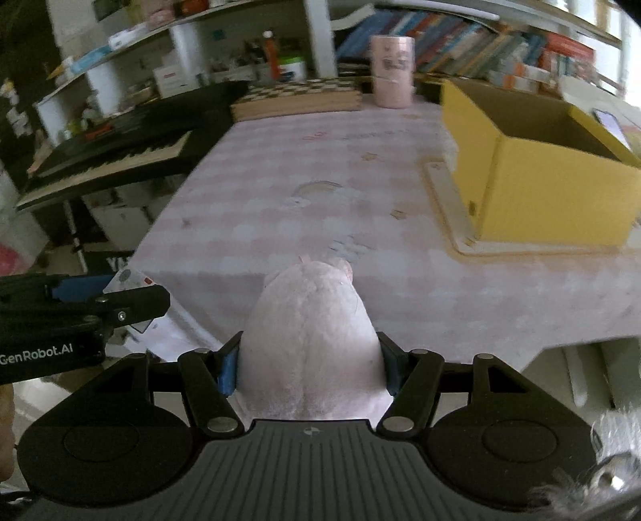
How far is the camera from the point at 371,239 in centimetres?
29.8

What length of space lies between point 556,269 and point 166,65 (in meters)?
1.10

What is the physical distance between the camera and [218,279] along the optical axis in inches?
11.96

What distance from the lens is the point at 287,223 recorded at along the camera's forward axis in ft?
1.09

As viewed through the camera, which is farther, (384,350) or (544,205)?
(544,205)

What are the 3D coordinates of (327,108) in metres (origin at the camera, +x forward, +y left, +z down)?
(0.566, -0.039, -0.330)

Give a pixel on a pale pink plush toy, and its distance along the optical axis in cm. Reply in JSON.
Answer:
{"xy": [310, 332], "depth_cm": 10.7}

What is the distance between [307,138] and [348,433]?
50.2 cm

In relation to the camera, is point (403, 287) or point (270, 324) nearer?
point (270, 324)

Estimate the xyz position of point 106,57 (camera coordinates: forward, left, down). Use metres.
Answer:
(0.651, 0.688, -0.710)

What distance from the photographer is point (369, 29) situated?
23.16 inches

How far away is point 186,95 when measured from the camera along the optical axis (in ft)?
2.33

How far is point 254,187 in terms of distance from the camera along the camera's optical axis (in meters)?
0.40

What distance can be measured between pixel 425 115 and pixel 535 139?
0.774ft

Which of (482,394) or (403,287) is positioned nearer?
(482,394)

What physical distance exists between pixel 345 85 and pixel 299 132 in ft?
0.61

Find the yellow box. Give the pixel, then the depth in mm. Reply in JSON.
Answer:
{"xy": [549, 176], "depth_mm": 198}

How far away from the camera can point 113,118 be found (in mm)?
766

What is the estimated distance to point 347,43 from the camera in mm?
629
